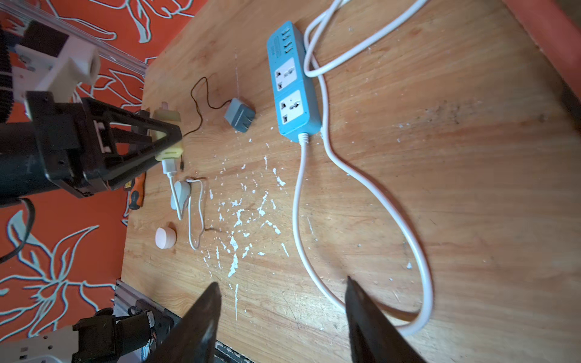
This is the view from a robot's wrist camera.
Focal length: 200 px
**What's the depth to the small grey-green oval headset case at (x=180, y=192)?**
about 0.438 m

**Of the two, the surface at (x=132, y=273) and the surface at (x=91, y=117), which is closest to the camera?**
the surface at (x=91, y=117)

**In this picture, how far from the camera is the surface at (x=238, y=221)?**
about 0.347 m

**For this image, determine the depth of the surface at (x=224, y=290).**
about 0.344 m

